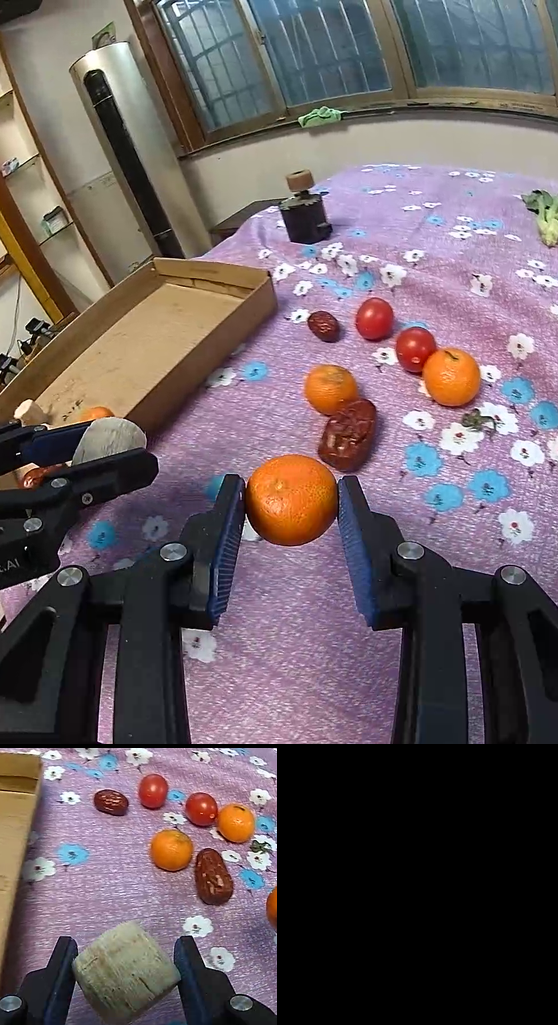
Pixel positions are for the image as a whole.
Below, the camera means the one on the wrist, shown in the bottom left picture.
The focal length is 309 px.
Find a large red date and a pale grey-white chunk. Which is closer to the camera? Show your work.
Large red date: pixel (212, 875), depth ≈ 20.7 cm
Pale grey-white chunk: pixel (125, 979), depth ≈ 9.5 cm
Compare the depths: 9.5 < 20.7
Closer: pale grey-white chunk
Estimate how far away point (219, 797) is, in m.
0.308
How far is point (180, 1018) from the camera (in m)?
0.160
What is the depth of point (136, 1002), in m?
0.092
